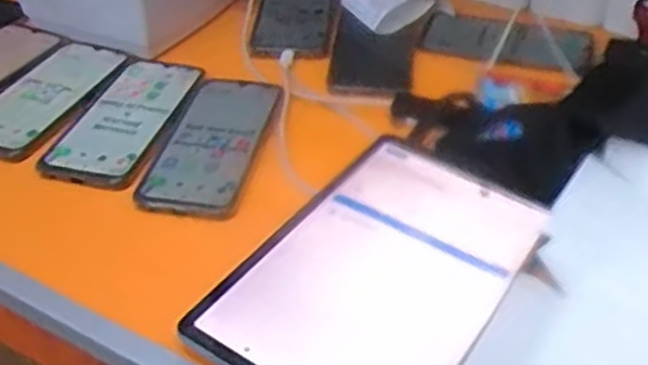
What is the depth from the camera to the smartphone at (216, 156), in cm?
65.7
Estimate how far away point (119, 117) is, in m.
0.69
